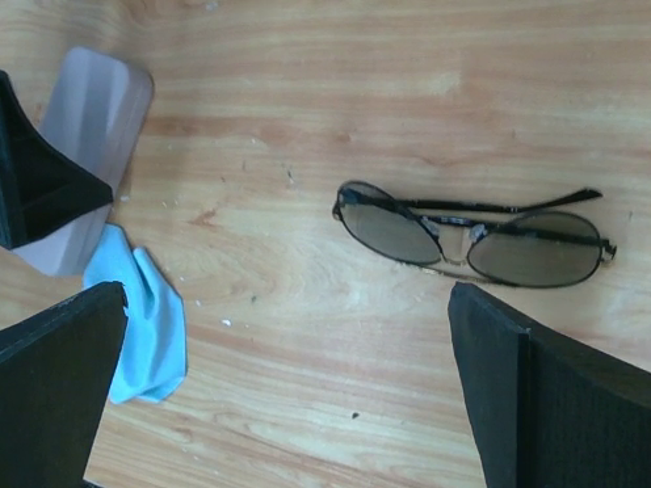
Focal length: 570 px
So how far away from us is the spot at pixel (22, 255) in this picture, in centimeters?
41.6 cm
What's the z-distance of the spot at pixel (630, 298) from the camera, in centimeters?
27.6 cm
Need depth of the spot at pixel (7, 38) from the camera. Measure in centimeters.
47.3 cm
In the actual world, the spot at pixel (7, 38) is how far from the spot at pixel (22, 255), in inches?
8.0 in
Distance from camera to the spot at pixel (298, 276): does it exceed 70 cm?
No
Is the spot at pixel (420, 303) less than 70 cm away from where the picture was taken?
Yes
